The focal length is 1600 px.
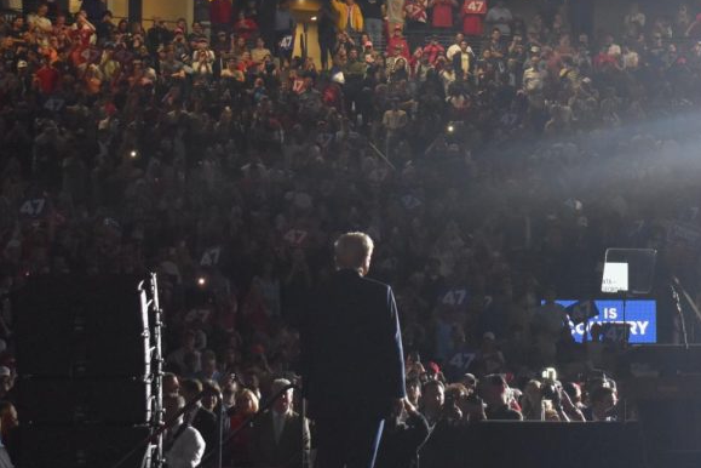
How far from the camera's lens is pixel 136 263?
19.5 meters

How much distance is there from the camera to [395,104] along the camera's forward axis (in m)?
26.0

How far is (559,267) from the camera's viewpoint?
21717 mm

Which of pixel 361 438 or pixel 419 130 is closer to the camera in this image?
pixel 361 438

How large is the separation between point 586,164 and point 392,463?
13.5 meters

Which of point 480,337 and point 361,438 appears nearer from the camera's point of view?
point 361,438

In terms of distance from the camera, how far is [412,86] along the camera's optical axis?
86.7 feet

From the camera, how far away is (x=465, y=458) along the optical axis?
28.7 ft

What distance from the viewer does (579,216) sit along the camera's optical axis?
22.8 metres

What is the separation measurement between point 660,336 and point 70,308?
28.5 feet

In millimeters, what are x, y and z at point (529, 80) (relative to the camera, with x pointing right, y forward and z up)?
(3089, 27430, 2637)

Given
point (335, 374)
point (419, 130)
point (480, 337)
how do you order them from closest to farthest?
point (335, 374) < point (480, 337) < point (419, 130)

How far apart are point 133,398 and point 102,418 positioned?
9.6 inches

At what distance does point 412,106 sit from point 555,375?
10.2 m

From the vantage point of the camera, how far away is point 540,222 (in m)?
22.9

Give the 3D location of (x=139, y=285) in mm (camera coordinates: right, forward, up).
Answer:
(-1363, 10484, -330)

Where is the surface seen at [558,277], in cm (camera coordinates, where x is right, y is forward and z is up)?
(281, 2157, -58)

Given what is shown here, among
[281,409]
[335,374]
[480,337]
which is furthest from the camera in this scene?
[480,337]

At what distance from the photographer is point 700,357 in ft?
27.6

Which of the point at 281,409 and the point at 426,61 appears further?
the point at 426,61

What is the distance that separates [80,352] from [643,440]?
3.85 m

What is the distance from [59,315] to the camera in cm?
1056

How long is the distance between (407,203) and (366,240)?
14733 millimetres
